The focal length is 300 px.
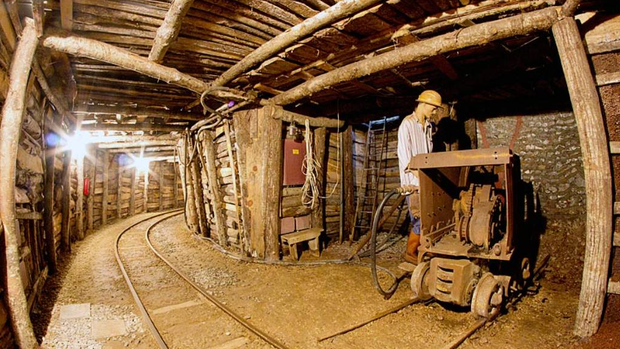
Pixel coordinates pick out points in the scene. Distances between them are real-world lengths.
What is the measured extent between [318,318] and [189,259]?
12.7 feet

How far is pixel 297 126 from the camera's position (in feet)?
20.7

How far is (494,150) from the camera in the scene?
9.63ft

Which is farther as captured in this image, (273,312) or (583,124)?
(273,312)

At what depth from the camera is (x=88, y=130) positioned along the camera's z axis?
760 cm

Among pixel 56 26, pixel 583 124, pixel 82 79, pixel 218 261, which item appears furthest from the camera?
pixel 218 261

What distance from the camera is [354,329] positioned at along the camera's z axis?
10.6 ft

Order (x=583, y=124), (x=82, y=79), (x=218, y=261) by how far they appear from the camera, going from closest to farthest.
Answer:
(x=583, y=124), (x=82, y=79), (x=218, y=261)

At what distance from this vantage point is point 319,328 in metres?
3.26

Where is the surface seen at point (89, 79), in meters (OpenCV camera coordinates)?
(-3.55, -1.52, 4.72)

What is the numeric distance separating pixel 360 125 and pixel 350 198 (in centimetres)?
206

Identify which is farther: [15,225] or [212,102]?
[212,102]

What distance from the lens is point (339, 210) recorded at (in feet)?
23.7

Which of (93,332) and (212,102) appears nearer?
(93,332)

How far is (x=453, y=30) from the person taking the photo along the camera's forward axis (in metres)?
3.51

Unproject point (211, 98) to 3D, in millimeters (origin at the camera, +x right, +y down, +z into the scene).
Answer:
(-1945, -1477, 5824)

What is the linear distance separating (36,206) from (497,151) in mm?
6198

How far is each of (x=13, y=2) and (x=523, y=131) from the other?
700cm

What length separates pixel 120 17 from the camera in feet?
10.1

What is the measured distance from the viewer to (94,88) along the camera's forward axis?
5.05 metres

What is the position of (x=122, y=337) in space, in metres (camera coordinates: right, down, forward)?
(-2.04, 1.78, 3.14)

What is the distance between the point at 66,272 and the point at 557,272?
8.10 m

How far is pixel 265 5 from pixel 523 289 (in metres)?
4.65
